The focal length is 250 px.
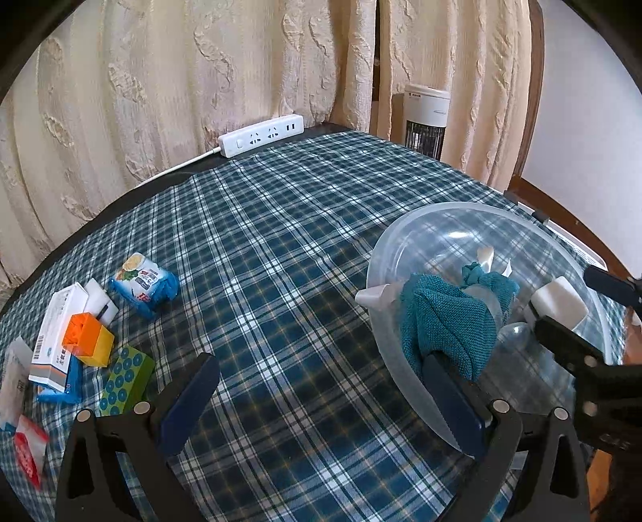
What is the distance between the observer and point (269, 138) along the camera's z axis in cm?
43.2

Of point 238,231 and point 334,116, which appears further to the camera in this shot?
point 334,116

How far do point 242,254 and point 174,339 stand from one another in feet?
0.321

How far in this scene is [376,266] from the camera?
0.157 meters

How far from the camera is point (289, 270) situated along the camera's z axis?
0.663 ft

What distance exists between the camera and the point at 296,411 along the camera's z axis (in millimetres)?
130

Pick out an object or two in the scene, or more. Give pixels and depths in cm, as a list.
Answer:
- plaid-clothed worktop [281, 241]: 22.6 cm

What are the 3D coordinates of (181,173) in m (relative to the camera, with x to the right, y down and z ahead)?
(-0.265, -0.205, 0.376)

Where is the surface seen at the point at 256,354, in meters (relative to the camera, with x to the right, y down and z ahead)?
(-0.044, 0.047, 0.156)

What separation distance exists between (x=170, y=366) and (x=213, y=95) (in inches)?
18.08

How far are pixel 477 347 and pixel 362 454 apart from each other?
8.3 cm

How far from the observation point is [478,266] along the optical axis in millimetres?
137

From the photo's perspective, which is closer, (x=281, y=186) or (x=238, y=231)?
(x=238, y=231)

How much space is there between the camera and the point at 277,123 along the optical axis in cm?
42.5

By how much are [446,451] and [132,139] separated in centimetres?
57.6

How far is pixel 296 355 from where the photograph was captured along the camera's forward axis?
15.4 centimetres

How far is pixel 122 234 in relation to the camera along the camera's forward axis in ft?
0.896

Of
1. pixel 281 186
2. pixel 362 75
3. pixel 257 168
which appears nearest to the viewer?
pixel 281 186
